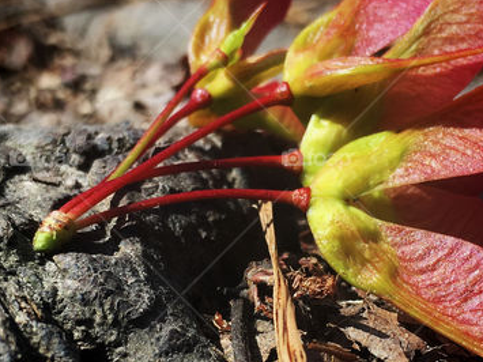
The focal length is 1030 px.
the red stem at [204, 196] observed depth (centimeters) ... 9
